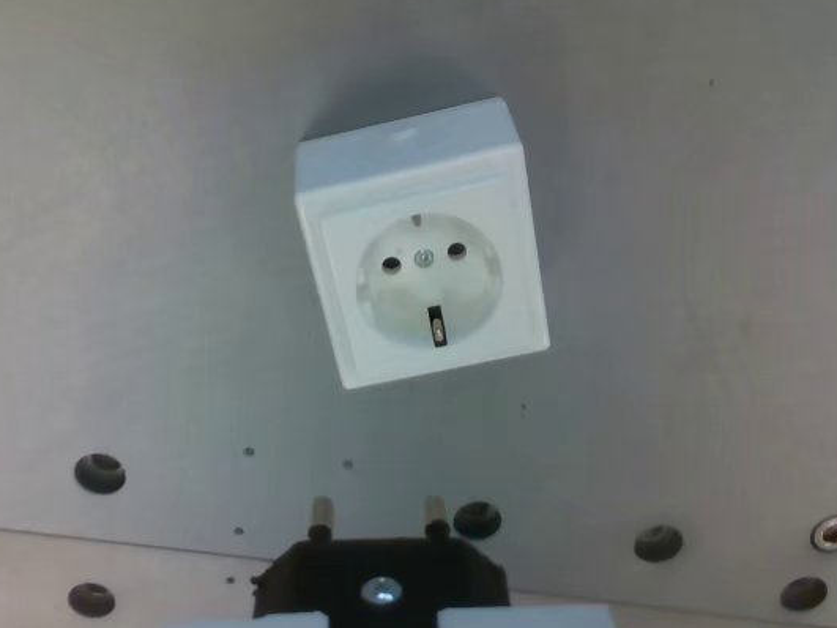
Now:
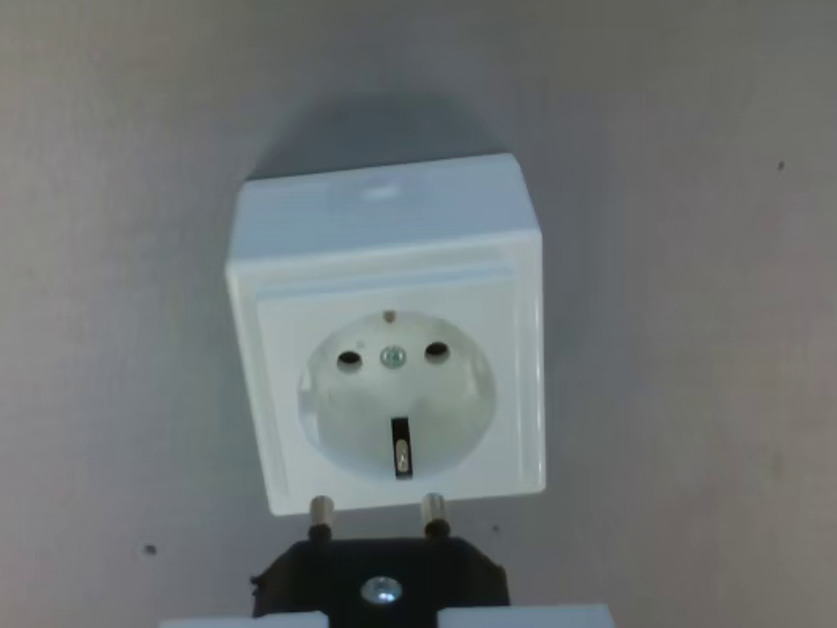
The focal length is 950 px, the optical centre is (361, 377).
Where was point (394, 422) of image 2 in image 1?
[430, 309]
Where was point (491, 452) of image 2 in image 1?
[504, 319]
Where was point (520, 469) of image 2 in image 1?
[528, 332]
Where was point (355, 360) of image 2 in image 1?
[396, 265]
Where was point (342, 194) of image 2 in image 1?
[373, 140]
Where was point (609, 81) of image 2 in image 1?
[568, 32]
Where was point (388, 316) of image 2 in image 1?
[416, 219]
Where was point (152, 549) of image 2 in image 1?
[250, 451]
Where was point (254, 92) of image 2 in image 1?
[299, 72]
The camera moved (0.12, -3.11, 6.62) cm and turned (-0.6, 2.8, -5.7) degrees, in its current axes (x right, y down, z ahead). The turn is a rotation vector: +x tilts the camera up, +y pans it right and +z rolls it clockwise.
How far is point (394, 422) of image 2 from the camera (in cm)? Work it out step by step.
Match in image 1: (430, 309)
Lens distortion: small
Corrected for the turn = (430, 309) rotated by (0.6, -2.8, 5.7) degrees = (390, 304)
Shift in y = 304 - 422 = -118 px
Pixels from centre = 304 - 377 = -73 px
Depth = (focal length · move down - pixels from centre · move ahead) / shift = (950 · (-3.11) - (-73) · 6.62) / (-118) = (-2954.5 - (-483.26)) / (-118) = -2471.24 / (-118) = 20.9 cm
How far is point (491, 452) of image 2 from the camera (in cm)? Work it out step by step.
Match in image 1: (504, 319)
Lens distortion: small
Corrected for the turn = (504, 319) rotated by (0.6, -2.8, 5.7) degrees = (462, 322)
Shift in y = 322 - 452 = -130 px
Pixels from centre = 322 - 377 = -55 px
Depth = (focal length · move down - pixels from centre · move ahead) / shift = (950 · (-3.11) - (-55) · 6.62) / (-130) = (-2954.5 - (-364.1)) / (-130) = -2590.4 / (-130) = 19.9 cm
